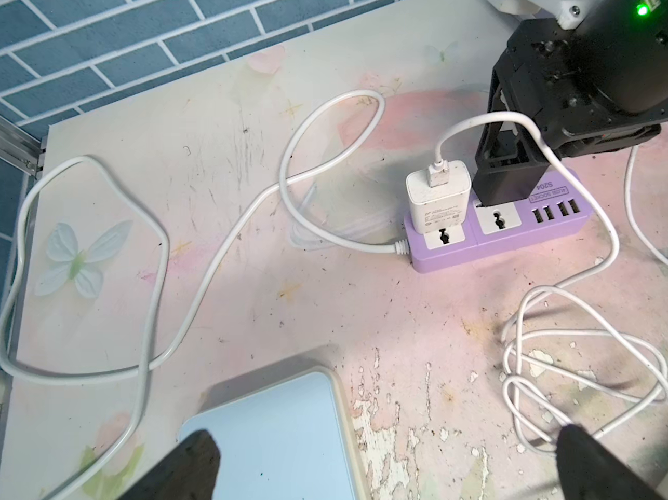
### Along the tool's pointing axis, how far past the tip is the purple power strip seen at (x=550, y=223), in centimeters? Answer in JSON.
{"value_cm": 19.8}

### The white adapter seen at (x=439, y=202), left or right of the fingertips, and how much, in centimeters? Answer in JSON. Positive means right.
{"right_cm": 3.8}

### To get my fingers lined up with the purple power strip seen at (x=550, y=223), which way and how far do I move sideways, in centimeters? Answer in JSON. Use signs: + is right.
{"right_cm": 13.6}

